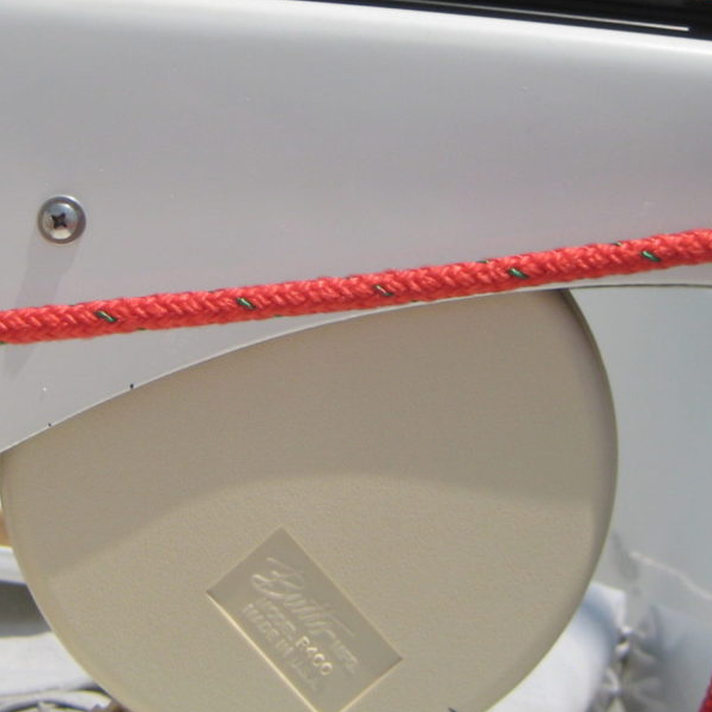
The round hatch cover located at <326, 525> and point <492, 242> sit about 105 mm from each other.
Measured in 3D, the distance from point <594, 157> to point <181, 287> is 133 mm.
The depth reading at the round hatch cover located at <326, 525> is 490 mm.
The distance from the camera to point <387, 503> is 491 mm.
